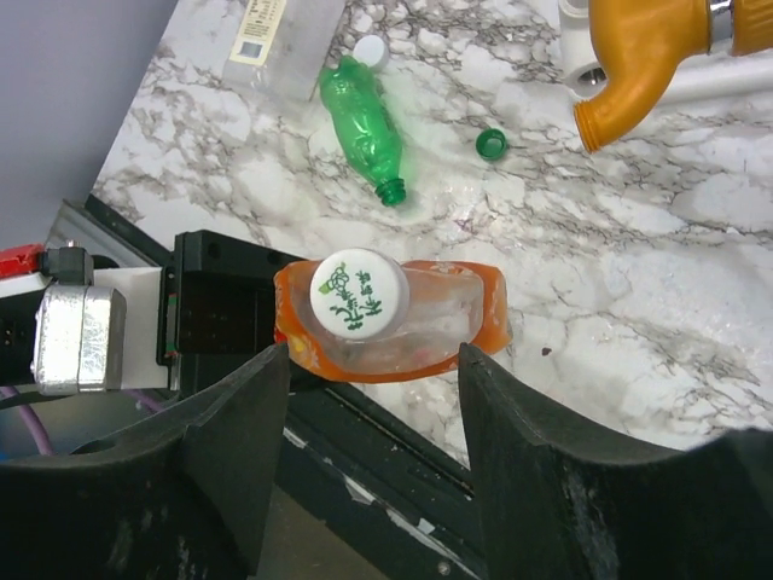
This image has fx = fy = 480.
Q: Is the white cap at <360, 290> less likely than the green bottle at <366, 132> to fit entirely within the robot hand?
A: No.
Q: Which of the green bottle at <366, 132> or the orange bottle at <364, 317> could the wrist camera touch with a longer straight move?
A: The green bottle.
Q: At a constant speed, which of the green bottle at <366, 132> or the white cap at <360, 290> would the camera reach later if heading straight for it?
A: The green bottle.
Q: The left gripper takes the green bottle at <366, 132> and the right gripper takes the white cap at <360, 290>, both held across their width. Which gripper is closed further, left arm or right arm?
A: Right arm.
